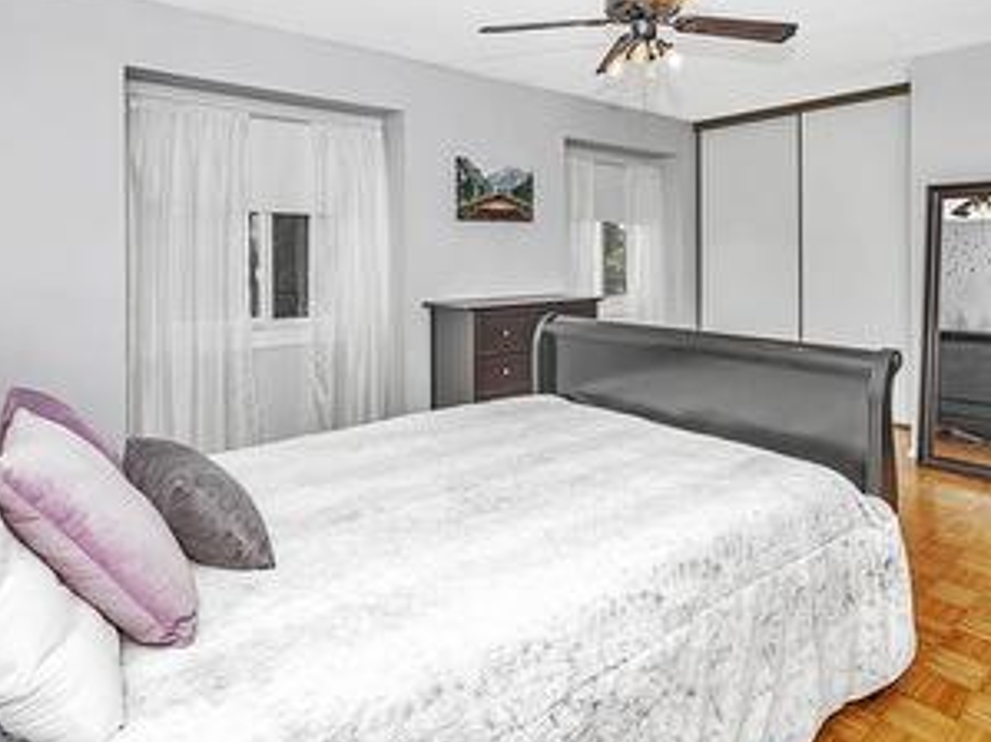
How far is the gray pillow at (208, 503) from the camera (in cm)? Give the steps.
Edge pixels: (151, 437), (252, 571)
Real size ≈ 34.0 cm
Size in pixels = √((252 − 151)² + (571 − 437)²) = 168 px
Focal length ≈ 720 px
Depth = focal length × real size / size in pixels = 720 × 34.0 / 168 = 145.7 cm
